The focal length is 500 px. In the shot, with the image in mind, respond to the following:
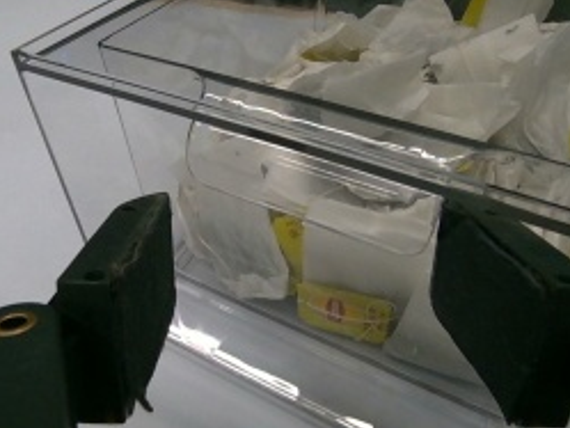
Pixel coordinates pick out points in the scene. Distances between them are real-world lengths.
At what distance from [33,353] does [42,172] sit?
0.230 m

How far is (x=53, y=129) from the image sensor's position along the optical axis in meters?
0.134

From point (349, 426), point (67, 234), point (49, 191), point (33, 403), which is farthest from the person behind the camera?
point (49, 191)

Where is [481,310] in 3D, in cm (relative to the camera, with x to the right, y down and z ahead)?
(3.3, 1.6, 8.5)

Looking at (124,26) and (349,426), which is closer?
(124,26)

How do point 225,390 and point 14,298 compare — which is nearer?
point 225,390

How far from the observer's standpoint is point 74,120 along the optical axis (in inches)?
5.14

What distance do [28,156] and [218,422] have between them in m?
0.192

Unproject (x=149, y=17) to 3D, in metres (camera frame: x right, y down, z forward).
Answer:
(-0.043, -0.062, 0.155)

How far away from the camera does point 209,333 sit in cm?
19.4

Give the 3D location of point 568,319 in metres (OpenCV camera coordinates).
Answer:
(0.040, 0.015, 0.071)

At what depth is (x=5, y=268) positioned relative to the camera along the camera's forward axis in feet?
0.708

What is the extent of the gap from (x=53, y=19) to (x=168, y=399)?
1.186ft

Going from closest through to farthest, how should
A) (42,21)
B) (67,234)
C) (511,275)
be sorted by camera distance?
(511,275), (67,234), (42,21)

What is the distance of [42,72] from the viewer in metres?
0.120

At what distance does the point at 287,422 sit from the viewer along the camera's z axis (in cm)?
16.9

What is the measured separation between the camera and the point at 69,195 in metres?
0.152

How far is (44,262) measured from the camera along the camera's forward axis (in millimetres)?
219

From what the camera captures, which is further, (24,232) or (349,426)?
(24,232)

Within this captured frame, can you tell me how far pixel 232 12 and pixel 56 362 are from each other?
0.169 meters

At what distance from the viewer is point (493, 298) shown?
0.268ft

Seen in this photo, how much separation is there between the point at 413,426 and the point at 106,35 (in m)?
0.157

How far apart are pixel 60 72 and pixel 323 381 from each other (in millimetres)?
132
